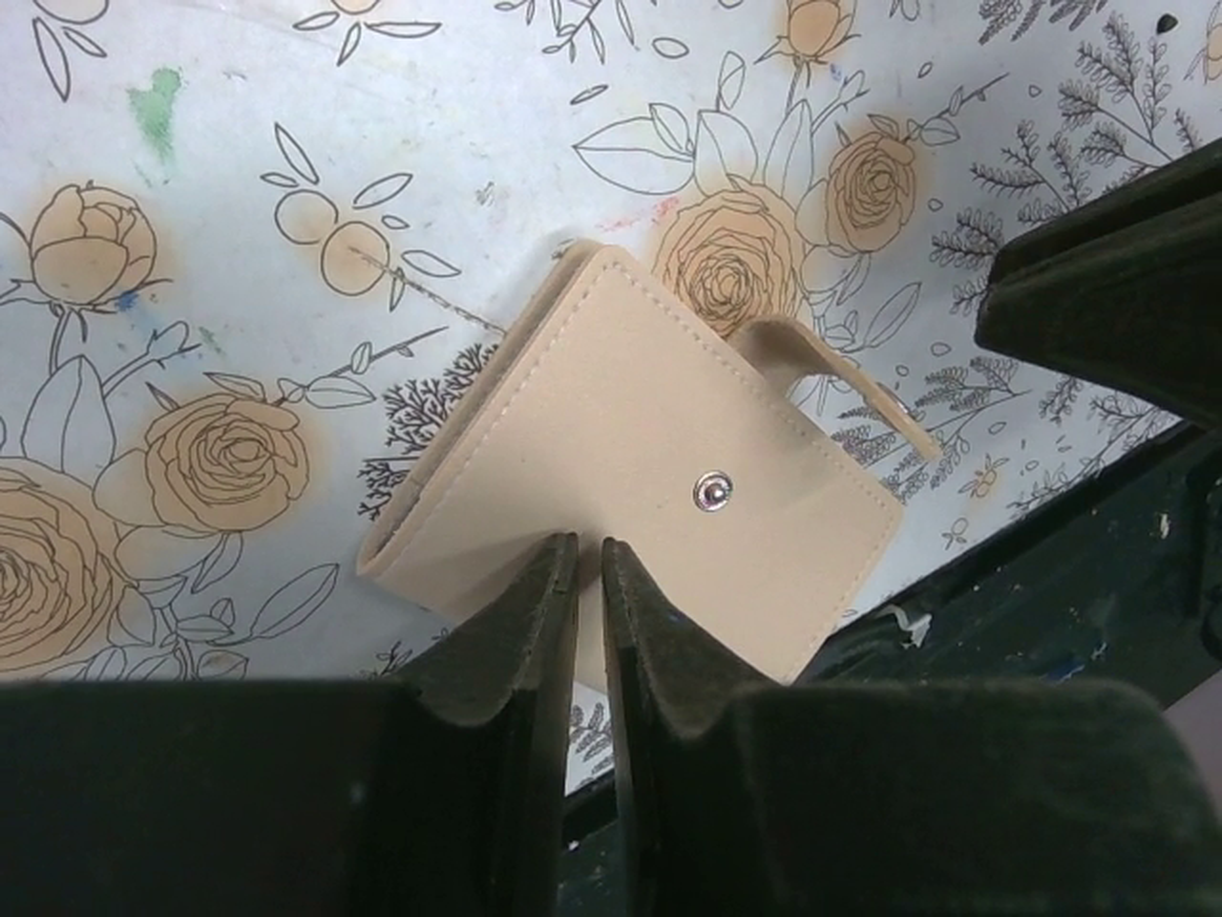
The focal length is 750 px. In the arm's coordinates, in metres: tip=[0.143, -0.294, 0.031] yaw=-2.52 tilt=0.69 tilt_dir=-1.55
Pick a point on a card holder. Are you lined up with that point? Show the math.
Card holder: pixel (631, 459)
Spot straight below the gripper: (581, 550)
Offset right in the picture ≈ 0.011 m
Offset up in the picture ≈ 0.018 m
Picture right, in the arm's axes = (cos(yaw), sin(yaw)) = (cos(-2.52), sin(-2.52)) = (-0.813, -0.582)
Picture up, in the arm's axes = (-sin(yaw), cos(yaw)) = (0.582, -0.813)
Move = offset right × picture right + offset up × picture up = 0.011 × (-0.813, -0.582) + 0.018 × (0.582, -0.813) = (0.002, -0.021) m
Goal = tip + move = (0.143, -0.294) + (0.002, -0.021) = (0.145, -0.315) m
Distance to move = √(0.002² + (-0.021)²) = 0.021 m
Lined up (within 0.02 m)? 0.021 ≥ 0.02, so no
